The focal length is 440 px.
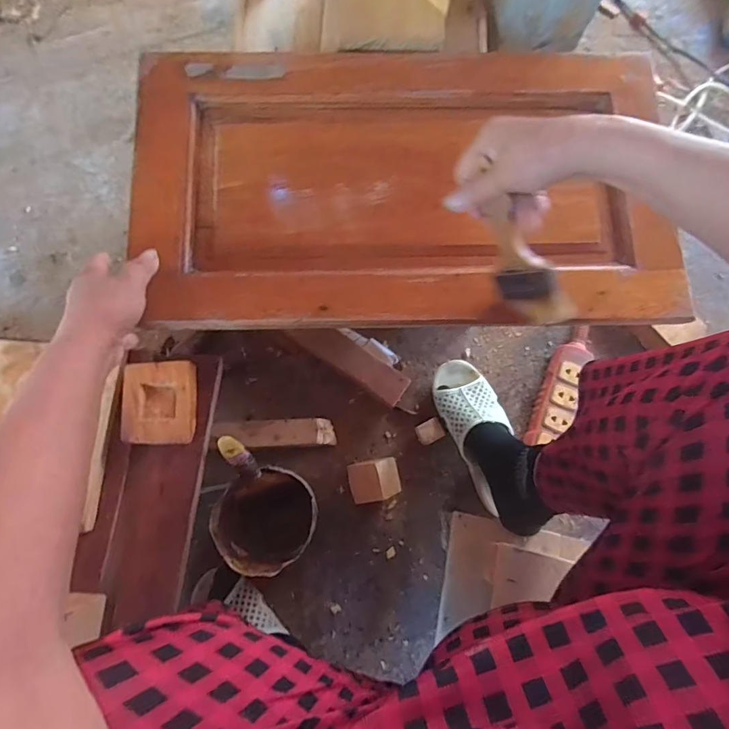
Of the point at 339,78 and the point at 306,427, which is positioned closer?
the point at 339,78

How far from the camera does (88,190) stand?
766 millimetres

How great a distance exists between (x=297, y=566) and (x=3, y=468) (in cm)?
44.2

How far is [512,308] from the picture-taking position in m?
0.45

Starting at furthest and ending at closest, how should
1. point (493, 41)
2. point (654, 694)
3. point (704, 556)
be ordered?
point (493, 41) → point (704, 556) → point (654, 694)

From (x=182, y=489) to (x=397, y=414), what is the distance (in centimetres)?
32.3

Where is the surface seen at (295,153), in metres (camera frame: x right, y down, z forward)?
(-0.079, -0.241, 0.502)

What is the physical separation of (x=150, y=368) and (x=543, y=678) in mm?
418

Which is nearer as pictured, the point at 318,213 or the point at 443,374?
the point at 318,213

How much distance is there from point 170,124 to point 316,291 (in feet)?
0.84

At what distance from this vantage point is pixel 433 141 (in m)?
0.50

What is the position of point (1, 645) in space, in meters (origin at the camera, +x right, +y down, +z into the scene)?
(-0.151, 0.117, 0.188)

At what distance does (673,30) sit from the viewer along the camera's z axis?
3.082 ft

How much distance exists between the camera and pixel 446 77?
51.9 centimetres

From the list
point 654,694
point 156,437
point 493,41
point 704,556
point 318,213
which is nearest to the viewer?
point 654,694

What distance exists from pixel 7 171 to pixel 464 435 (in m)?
0.91

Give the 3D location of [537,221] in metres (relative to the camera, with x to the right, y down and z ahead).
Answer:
(0.148, -0.123, 0.377)

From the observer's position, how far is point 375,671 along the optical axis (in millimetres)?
589

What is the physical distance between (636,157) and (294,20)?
50.0 centimetres

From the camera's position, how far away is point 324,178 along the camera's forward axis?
0.50m

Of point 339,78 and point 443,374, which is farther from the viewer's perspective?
point 443,374

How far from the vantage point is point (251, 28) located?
56.0 centimetres

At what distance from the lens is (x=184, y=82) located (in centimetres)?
50.1
